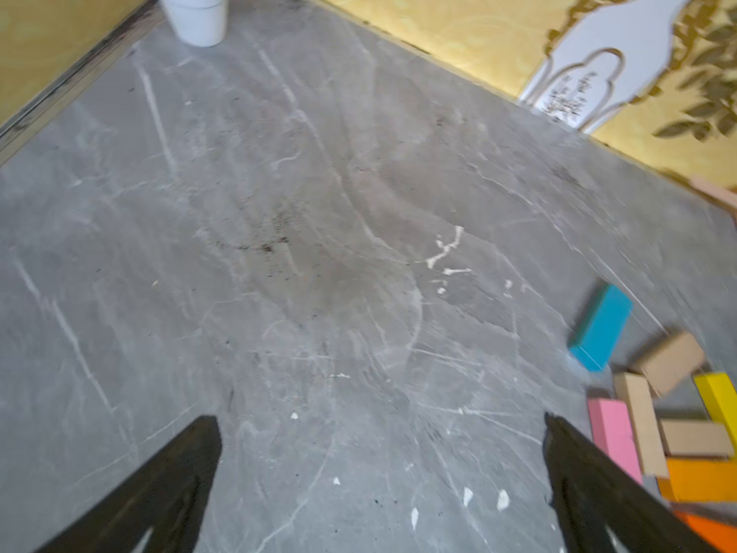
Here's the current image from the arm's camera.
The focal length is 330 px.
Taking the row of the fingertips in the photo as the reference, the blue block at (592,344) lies above it.
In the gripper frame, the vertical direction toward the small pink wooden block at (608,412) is down.
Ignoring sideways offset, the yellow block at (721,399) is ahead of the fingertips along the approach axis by 16.4 centimetres.
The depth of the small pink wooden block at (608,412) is 28.9 centimetres.
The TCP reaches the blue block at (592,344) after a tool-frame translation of 20.3 centimetres to the right, 12.9 centimetres down and 17.7 centimetres forward.
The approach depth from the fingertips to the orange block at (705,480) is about 10.8 centimetres.
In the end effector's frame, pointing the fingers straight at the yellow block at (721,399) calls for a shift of 33.9 centimetres to the right and 18.4 centimetres down.
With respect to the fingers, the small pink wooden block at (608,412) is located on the right.
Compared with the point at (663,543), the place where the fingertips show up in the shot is higher.
